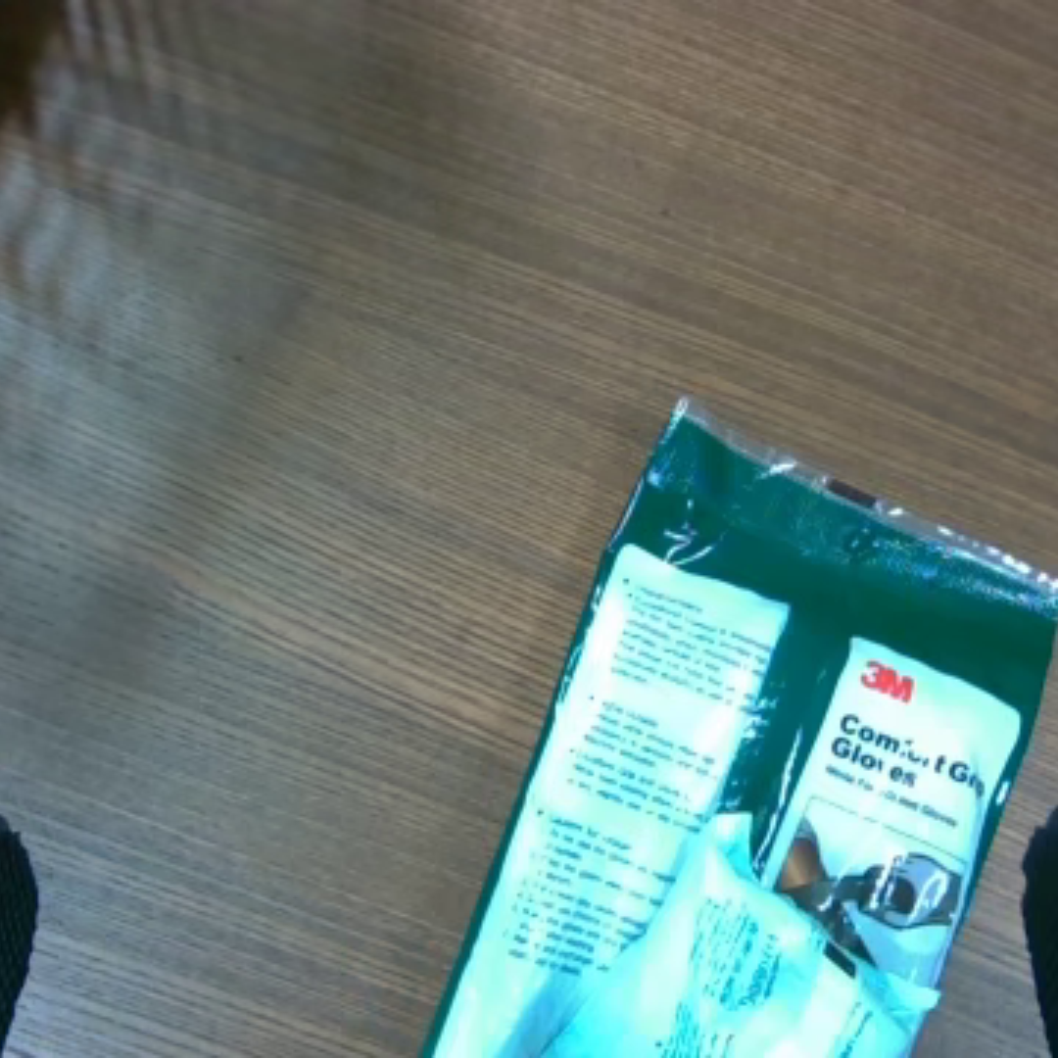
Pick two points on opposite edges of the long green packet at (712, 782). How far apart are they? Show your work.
True size ≈ 12.8 cm
Edges: (548, 723), (977, 878)
Apparent size = √((977 - 548)² + (878 - 723)²) = 456 px
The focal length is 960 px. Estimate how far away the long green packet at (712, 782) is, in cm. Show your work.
Distance = focal length × true size / apparent size = 960 × 12.8 / 456 = 26.9 cm
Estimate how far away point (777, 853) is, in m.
0.26
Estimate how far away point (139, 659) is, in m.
0.27
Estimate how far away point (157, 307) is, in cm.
28.5
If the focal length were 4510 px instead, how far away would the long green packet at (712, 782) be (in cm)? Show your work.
Distance = focal length × true size / apparent size = 4510 × 12.8 / 456 = 126.6 cm
